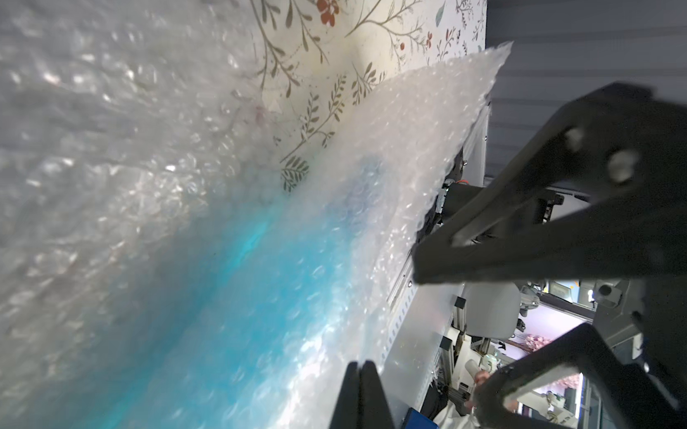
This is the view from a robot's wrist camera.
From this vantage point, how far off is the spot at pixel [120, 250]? 11.1 centimeters
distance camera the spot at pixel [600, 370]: 12.2 centimeters
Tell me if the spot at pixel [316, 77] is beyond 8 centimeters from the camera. yes
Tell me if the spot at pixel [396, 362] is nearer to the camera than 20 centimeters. no
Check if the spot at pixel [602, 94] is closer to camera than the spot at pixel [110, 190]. yes
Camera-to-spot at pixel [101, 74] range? 9.7 centimeters
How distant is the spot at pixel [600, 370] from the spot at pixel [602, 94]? 11.9 centimeters
